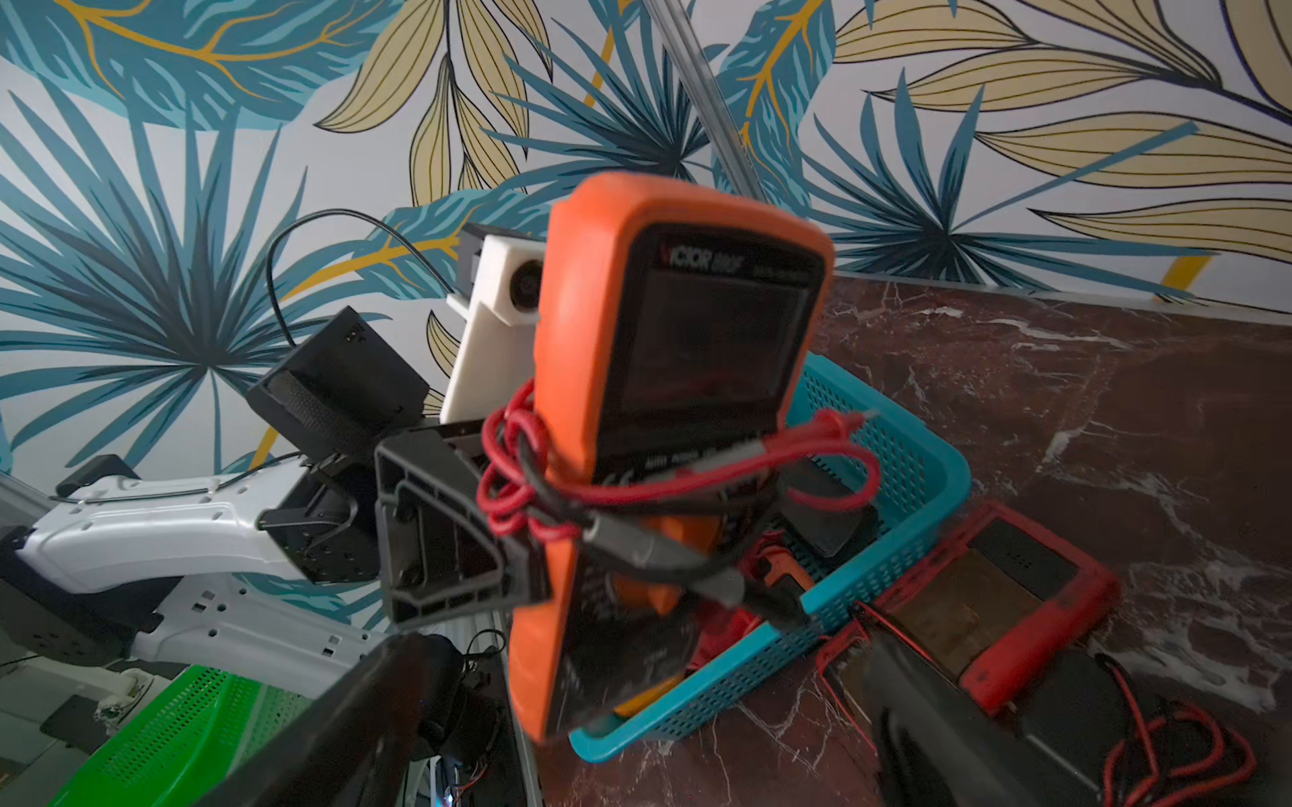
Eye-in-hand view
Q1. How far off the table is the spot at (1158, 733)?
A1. Around 4.2 cm.

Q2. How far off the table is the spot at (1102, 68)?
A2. Around 19.6 cm.

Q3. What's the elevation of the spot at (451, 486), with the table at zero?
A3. Around 35.9 cm.

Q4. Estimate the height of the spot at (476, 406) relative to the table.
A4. Around 35.1 cm.

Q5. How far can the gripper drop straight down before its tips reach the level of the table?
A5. Around 33.4 cm.

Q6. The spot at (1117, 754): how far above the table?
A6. Around 4.7 cm.

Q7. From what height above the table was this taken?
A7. Around 41.5 cm.

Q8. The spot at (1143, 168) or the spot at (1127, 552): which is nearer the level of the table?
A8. The spot at (1127, 552).

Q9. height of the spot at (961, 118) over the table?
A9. Around 18.1 cm.

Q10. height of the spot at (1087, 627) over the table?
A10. Around 1.7 cm.

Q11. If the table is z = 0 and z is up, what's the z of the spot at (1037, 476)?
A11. Around 0.0 cm.

